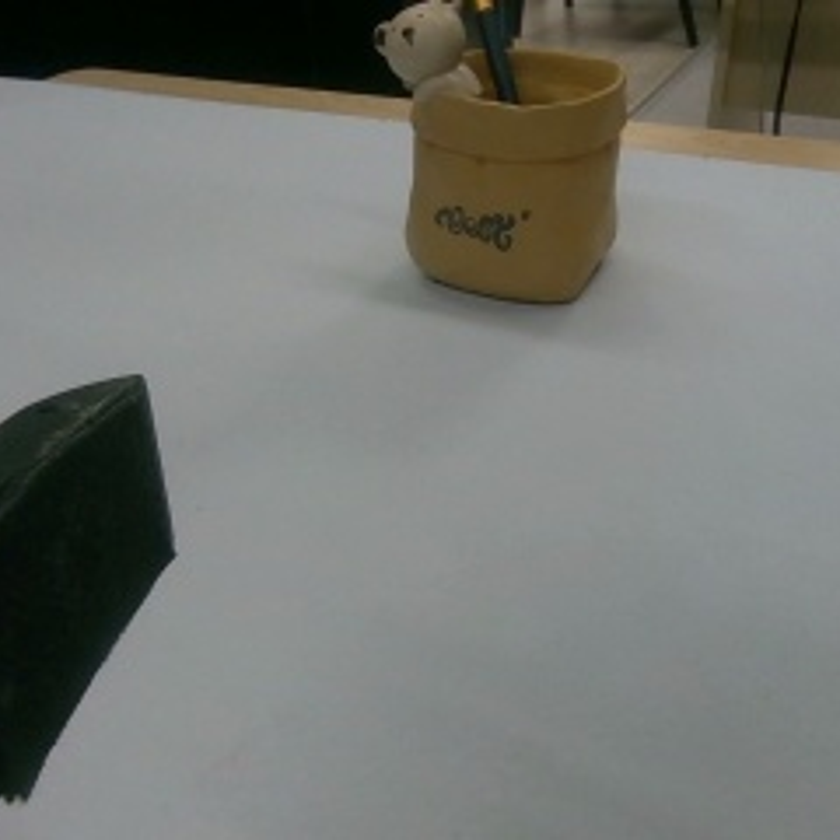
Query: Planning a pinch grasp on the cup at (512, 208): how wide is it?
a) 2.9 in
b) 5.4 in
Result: a
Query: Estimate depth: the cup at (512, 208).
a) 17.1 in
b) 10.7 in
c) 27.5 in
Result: b
